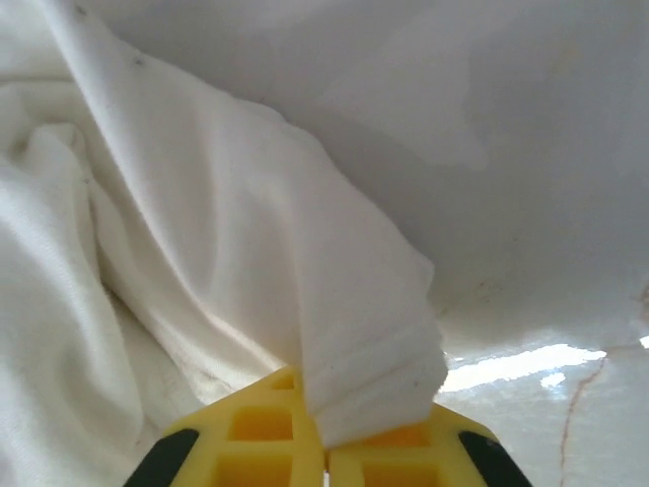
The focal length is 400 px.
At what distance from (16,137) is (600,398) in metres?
0.151

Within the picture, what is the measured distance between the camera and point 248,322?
8.8 centimetres

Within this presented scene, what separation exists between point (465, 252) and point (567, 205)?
2.2 cm

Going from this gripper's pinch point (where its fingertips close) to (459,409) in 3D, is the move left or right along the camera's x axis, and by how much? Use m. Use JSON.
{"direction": "right", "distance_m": 0.035}

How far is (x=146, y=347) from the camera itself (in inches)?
4.61

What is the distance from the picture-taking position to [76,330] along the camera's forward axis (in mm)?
103

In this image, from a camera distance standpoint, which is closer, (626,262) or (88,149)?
(626,262)

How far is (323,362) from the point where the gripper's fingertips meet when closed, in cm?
2.9

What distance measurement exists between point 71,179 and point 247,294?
5.4 centimetres

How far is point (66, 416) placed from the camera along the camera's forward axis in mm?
102

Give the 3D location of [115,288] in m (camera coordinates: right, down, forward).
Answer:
(-0.058, 0.012, 0.110)

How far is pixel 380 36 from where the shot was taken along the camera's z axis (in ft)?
0.271

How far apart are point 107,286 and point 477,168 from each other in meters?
0.100

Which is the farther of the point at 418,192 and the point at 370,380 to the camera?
the point at 418,192

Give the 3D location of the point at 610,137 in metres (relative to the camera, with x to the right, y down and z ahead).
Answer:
(0.052, -0.019, 0.072)

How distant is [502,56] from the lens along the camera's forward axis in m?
0.075

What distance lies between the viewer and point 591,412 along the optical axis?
0.295 feet

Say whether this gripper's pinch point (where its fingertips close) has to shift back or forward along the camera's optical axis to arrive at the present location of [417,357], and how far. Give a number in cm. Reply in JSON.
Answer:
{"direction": "back", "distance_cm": 2.6}

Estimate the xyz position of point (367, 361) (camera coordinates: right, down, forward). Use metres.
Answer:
(0.008, 0.020, 0.067)

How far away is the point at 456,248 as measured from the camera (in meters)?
0.091

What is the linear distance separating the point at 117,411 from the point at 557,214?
0.119 meters

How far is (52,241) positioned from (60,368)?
3.4 centimetres

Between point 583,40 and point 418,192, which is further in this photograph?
point 418,192

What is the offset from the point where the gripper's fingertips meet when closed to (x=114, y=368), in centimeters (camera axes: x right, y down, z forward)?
(-5.7, 0.0, 1.1)

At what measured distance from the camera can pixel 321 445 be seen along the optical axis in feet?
0.194
